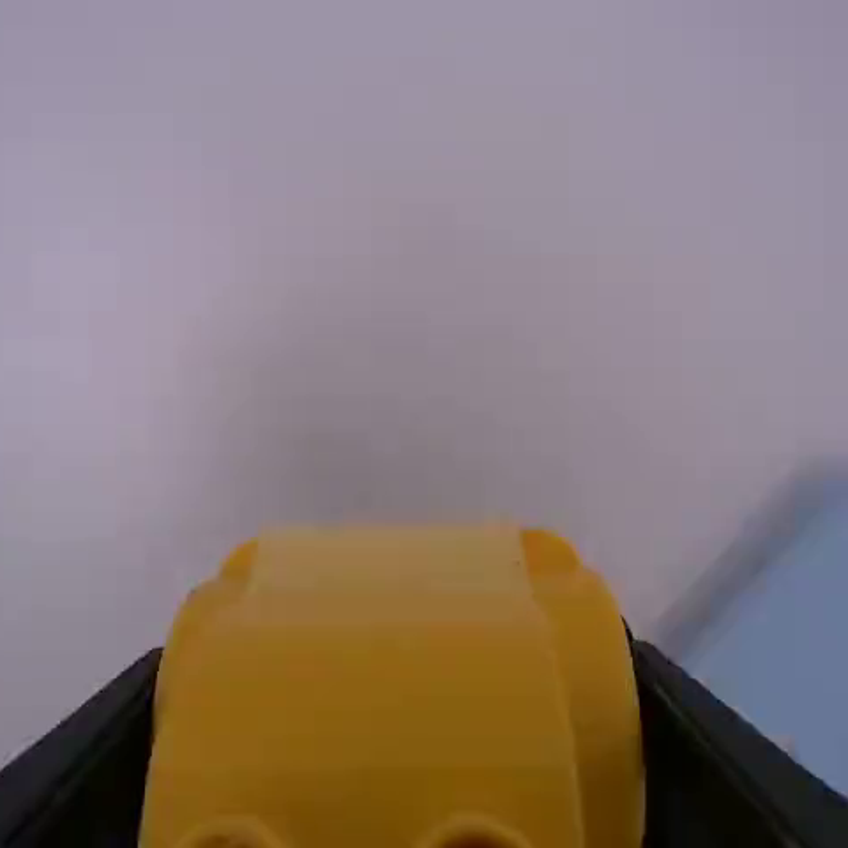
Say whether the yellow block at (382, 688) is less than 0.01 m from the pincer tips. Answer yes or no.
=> no
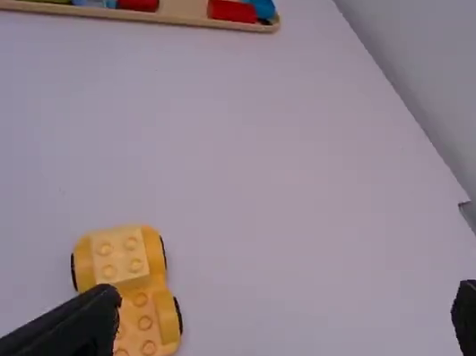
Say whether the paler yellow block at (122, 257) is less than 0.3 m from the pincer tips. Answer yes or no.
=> yes
